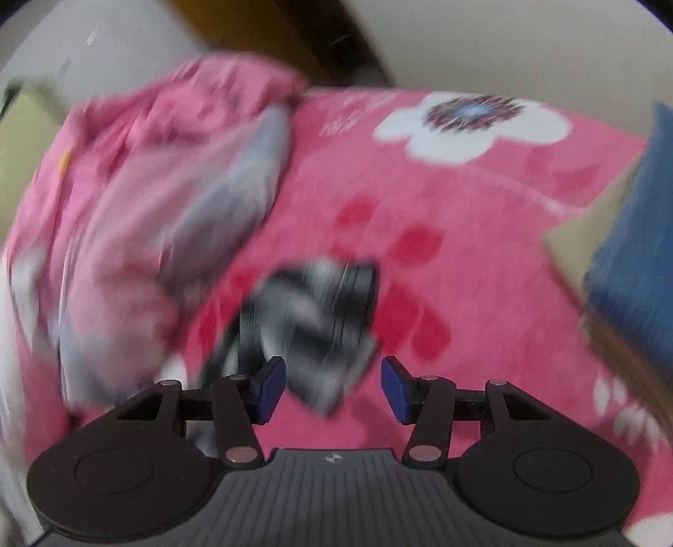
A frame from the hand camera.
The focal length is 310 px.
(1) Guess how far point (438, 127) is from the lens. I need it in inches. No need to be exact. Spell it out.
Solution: thirteen inches
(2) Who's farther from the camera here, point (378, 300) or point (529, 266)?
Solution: point (378, 300)
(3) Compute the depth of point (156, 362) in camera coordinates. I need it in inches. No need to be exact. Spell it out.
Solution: thirteen inches
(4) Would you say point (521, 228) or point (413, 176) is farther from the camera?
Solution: point (413, 176)
